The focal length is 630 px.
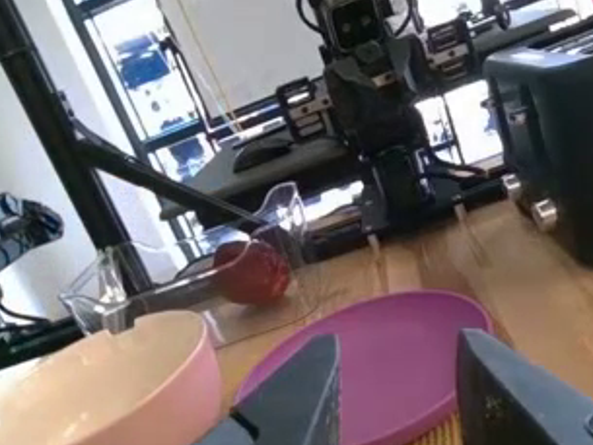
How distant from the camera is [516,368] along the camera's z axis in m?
0.084

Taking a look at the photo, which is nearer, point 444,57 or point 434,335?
point 434,335

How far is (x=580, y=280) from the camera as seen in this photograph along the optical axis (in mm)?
496

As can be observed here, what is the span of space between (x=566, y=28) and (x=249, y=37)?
9.631ft

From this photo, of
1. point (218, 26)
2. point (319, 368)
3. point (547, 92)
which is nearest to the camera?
point (319, 368)

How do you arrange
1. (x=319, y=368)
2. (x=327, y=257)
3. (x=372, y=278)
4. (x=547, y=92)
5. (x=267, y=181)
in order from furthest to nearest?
(x=267, y=181), (x=327, y=257), (x=372, y=278), (x=547, y=92), (x=319, y=368)

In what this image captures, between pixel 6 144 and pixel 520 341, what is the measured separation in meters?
3.637

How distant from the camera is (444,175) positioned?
2.605 ft

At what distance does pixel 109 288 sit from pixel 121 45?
311.3 centimetres

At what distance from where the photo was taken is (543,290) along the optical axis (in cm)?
50.5

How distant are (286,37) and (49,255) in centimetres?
176.6

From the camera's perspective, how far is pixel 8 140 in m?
3.614

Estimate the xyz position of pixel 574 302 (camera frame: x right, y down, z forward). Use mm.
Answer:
(214, 61, 468)

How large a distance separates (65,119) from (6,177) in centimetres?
304.0

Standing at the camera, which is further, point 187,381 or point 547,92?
point 547,92

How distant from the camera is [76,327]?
0.887 meters

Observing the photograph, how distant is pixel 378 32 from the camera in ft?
1.944

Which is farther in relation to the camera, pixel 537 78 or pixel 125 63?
pixel 125 63

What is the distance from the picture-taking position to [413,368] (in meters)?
0.452

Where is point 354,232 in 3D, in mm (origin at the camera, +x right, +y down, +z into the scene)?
(74, 12, 780)

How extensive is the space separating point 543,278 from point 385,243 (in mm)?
250

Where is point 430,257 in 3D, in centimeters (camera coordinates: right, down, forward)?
(14.3, 3.7, 65.9)

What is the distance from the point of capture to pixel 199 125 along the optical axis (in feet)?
11.990
